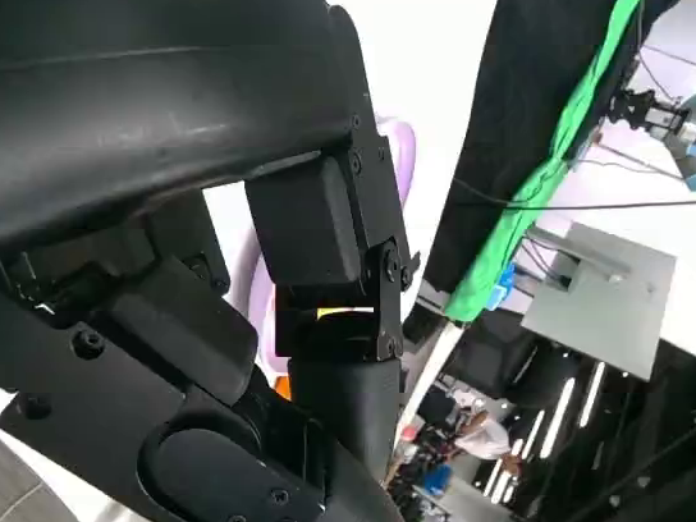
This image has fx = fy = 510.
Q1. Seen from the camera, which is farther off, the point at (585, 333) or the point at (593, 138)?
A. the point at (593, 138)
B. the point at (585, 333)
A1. A

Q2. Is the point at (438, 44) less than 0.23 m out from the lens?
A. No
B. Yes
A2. A

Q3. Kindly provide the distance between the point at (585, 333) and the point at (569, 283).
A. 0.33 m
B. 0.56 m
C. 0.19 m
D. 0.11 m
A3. C

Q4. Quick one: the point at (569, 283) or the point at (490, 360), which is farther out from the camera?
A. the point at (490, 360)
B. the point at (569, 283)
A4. A

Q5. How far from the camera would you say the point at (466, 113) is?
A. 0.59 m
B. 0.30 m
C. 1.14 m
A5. A

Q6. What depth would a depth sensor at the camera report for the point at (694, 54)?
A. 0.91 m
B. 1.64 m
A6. B

